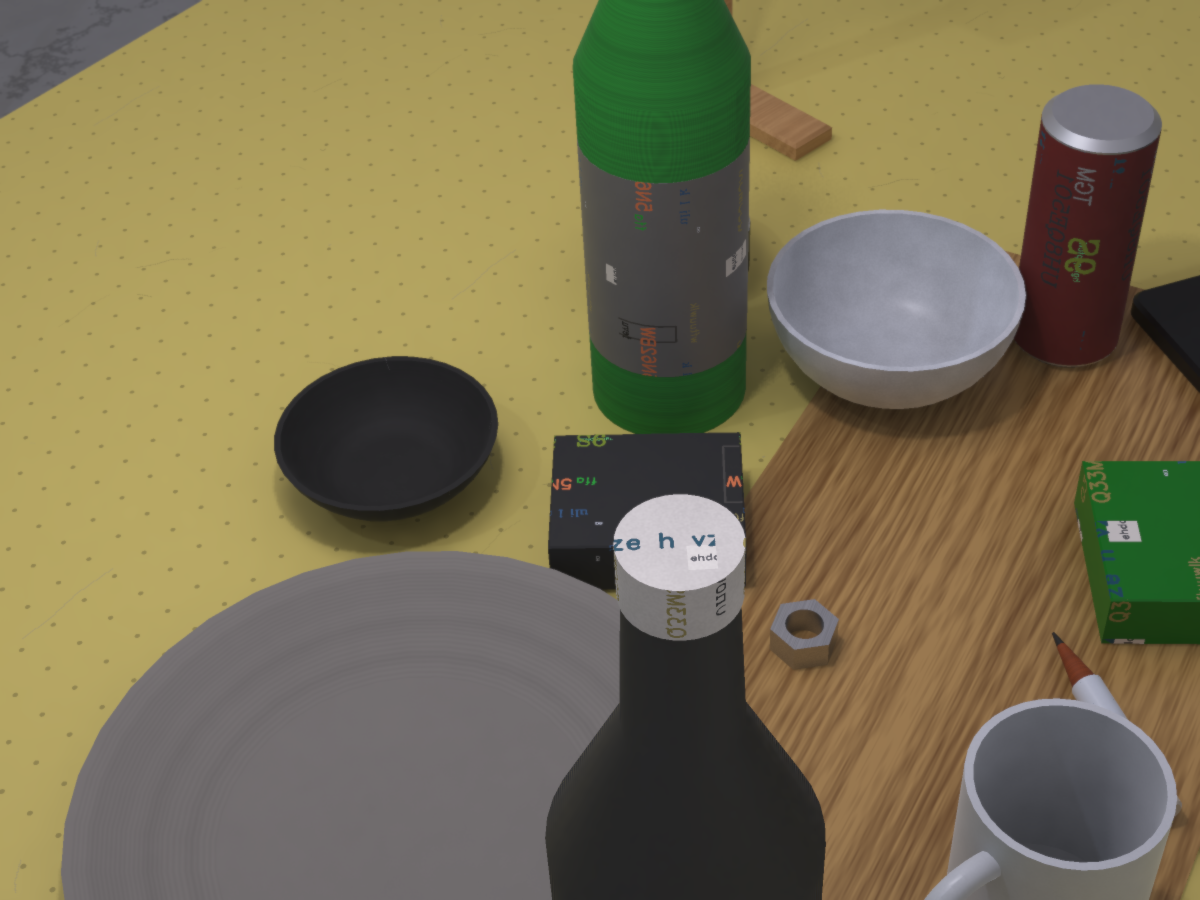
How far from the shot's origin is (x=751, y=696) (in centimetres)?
75.8

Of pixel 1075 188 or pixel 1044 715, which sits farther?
pixel 1075 188

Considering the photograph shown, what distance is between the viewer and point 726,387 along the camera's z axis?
86.7cm

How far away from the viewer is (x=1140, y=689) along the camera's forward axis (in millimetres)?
752

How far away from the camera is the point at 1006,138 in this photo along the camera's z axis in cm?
104.1

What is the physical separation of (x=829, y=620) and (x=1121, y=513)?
0.449ft

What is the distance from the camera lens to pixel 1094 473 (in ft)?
2.63

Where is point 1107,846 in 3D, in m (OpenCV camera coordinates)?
(0.188, 0.147, 0.673)

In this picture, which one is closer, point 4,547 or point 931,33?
point 4,547

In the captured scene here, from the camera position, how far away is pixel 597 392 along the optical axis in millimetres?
885

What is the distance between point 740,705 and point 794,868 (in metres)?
0.06

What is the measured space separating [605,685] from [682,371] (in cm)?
16.8

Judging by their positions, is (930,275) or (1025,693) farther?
(930,275)

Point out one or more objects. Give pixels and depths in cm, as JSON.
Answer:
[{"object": "can", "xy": [1085, 221], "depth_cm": 83.0}]

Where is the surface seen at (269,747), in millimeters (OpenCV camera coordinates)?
(-136, 122, 745)

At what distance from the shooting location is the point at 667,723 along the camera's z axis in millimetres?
435

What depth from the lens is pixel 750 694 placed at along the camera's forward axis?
2.491 feet

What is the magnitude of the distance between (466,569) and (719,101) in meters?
0.23
